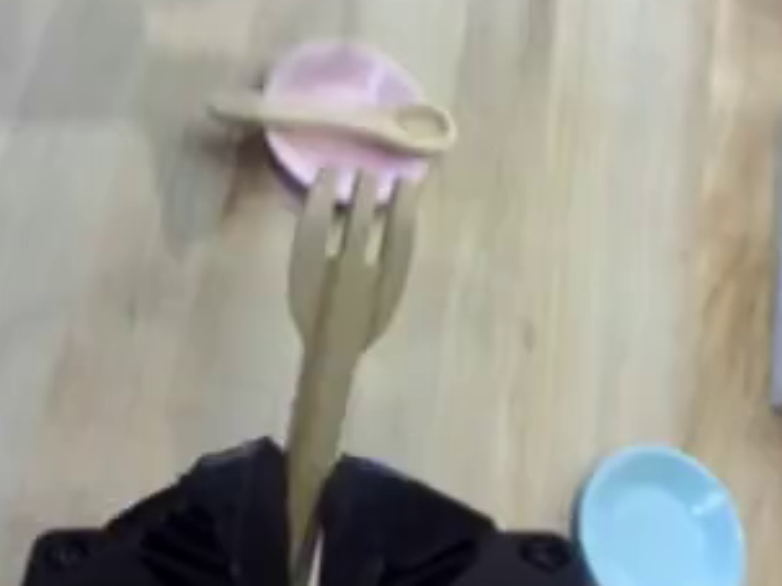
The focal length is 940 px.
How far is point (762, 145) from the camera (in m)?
0.490
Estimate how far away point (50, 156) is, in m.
0.383
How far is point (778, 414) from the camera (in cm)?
44.5
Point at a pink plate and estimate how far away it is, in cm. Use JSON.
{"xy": [331, 73], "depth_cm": 42.1}
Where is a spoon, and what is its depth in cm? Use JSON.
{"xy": [414, 127], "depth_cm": 41.5}
